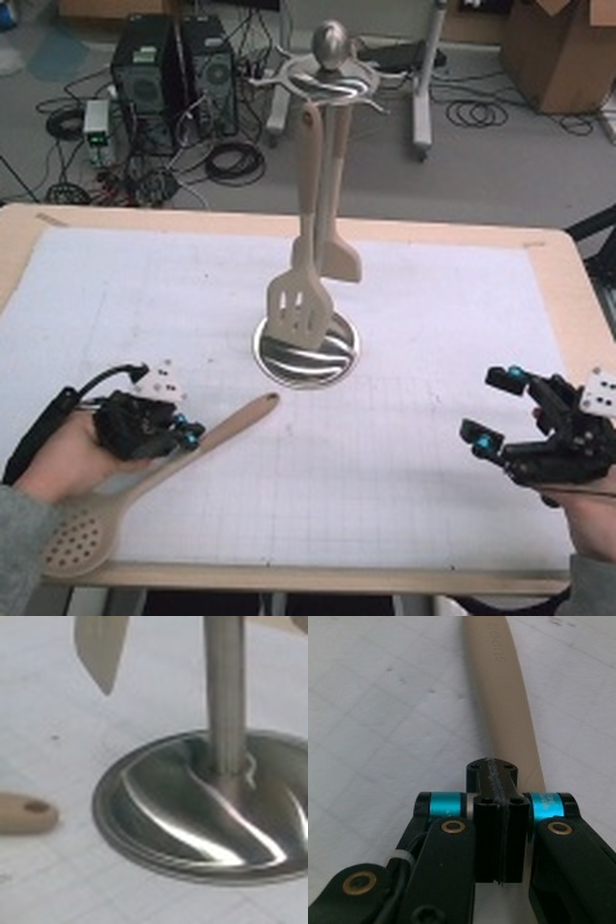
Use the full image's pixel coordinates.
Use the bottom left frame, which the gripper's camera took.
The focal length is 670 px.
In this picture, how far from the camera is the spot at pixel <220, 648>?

Roughly 13.0 in from the viewpoint.

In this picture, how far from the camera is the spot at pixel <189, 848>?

Roughly 13.1 in from the viewpoint.

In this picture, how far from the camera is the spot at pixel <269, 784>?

Roughly 14.8 in from the viewpoint.

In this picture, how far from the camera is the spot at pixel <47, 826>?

Roughly 14.1 in from the viewpoint.

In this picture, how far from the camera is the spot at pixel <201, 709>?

Roughly 18.6 in from the viewpoint.

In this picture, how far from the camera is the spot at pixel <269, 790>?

Roughly 14.5 in from the viewpoint.

